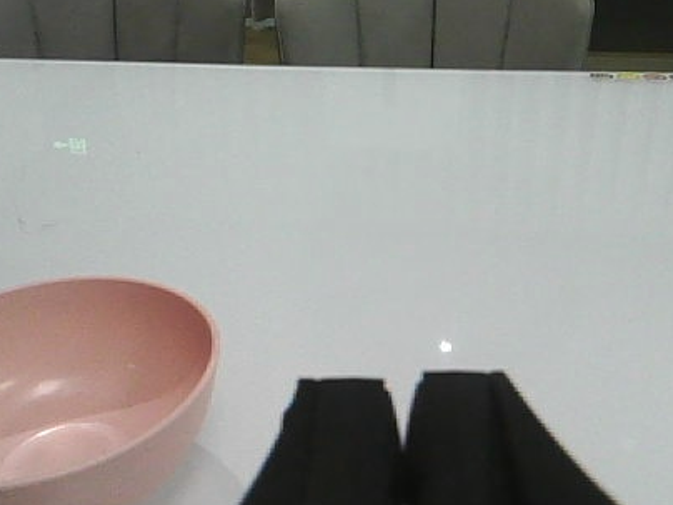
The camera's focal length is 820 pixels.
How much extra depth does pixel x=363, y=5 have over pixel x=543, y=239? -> about 73.4 cm
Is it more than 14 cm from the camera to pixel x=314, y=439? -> no
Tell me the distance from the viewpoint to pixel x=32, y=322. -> about 38.5 cm
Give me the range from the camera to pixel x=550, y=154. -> about 67.0 cm
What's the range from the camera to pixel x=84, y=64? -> about 91.1 cm
